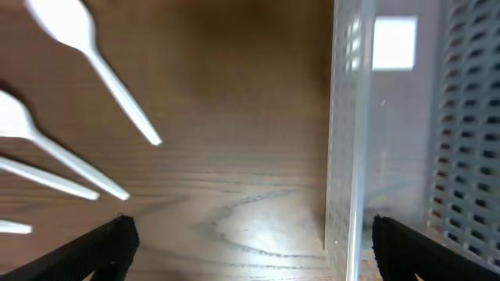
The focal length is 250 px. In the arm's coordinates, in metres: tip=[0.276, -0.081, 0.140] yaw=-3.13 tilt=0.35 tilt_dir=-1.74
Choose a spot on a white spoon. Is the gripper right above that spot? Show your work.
White spoon: at (63, 16)
Where the gripper would land: (241, 157)
Error right in the image: about -0.153 m
Error up in the image: about 0.125 m
Image right, in the arm's axes = (cos(yaw), sin(yaw)) = (cos(-3.13), sin(-3.13)) = (-1.000, -0.012)
Image up, in the arm's axes = (-sin(yaw), cos(yaw)) = (0.012, -1.000)
Move = error right * image right + error up * image up = -0.153 * (-1.000, -0.012) + 0.125 * (0.012, -1.000) = (0.154, -0.123) m
Goal = tip + move = (0.276, -0.081) + (0.154, -0.123) = (0.430, -0.204) m
Length of the move = sqrt(0.154^2 + (-0.123)^2) = 0.197 m
Lined up (within 0.02 m)? 0.197 >= 0.02, so no
